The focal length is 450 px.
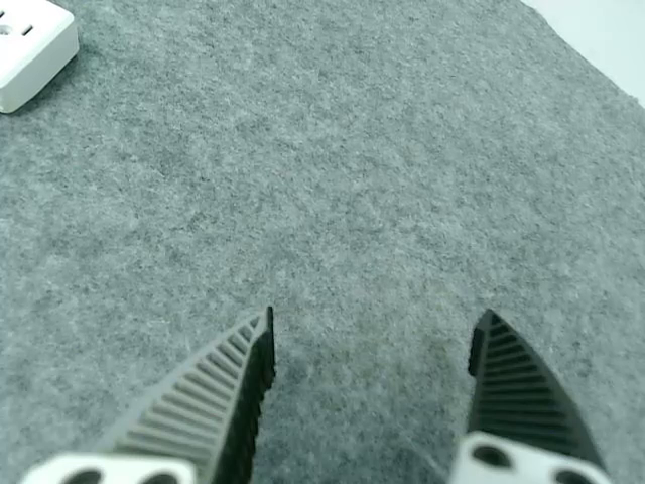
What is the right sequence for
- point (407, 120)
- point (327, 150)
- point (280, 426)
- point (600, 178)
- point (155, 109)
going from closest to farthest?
point (280, 426)
point (155, 109)
point (327, 150)
point (407, 120)
point (600, 178)

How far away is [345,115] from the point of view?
0.255m

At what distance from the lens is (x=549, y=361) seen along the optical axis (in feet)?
0.749

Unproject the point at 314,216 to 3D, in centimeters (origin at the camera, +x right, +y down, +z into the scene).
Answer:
(-0.3, -1.3, 21.7)

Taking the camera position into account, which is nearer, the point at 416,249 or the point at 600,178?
the point at 416,249

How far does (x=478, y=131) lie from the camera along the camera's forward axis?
0.949 feet

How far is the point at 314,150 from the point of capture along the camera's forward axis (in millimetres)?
236

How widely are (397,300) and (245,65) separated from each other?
0.489 ft

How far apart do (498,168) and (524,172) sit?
0.068ft

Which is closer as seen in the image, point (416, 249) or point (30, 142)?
point (30, 142)

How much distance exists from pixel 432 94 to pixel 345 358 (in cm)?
18.5

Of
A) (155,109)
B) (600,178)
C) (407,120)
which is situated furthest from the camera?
(600,178)

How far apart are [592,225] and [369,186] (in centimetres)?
15.7

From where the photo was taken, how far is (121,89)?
212 millimetres

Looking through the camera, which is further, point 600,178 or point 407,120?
point 600,178

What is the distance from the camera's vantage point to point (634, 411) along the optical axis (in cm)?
23.2

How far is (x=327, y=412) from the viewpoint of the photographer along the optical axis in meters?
0.178

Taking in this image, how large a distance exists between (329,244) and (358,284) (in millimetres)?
23

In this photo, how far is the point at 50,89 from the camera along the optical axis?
0.657 feet

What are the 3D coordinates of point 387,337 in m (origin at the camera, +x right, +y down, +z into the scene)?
(0.030, 0.042, 0.202)

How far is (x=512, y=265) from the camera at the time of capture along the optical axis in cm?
24.8

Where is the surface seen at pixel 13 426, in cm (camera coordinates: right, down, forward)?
(-9.7, 5.8, 14.2)

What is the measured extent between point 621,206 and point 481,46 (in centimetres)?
15.0
